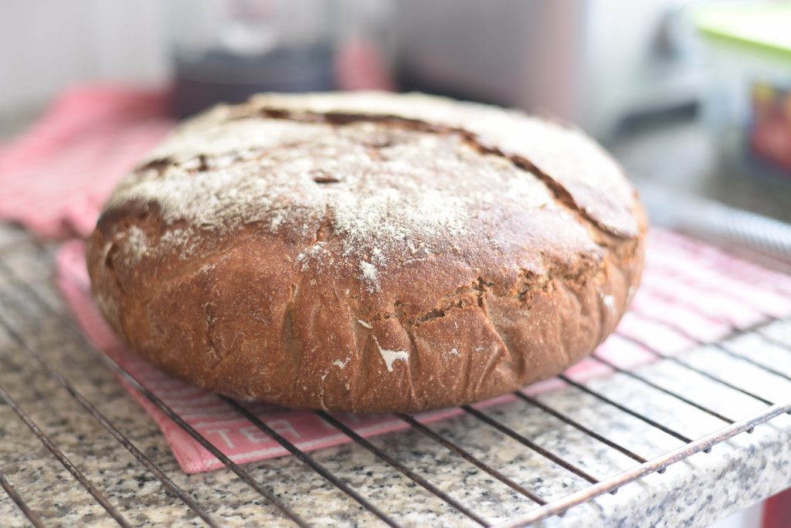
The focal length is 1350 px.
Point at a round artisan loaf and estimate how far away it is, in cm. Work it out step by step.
Pixel: (368, 251)
Edges: (88, 258), (641, 246)
Size in the image = √((641 - 88)² + (258 - 246)²) = 553 px
Real size ≈ 23.5 cm
Depth = focal length · real size / size in the image = 1350 · 23.5 / 553 = 57.4 cm
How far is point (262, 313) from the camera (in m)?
0.55
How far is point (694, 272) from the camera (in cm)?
72.3
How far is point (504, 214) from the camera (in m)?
0.58
